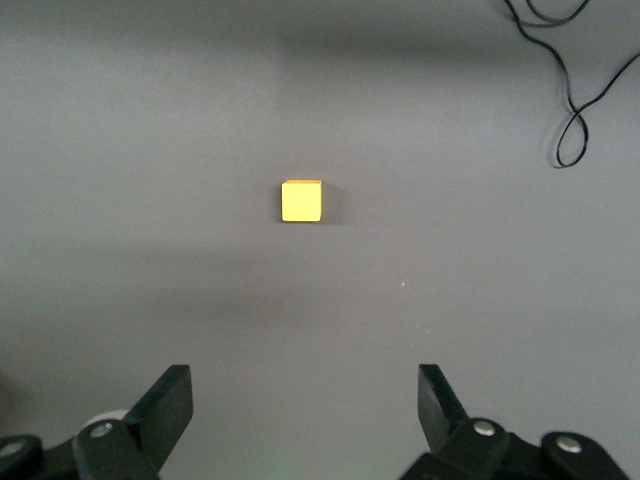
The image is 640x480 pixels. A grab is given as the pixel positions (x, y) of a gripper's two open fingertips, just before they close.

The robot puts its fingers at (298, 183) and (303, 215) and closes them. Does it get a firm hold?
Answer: No

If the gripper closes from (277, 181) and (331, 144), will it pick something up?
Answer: No

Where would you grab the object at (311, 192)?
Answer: [[277, 199], [328, 199]]

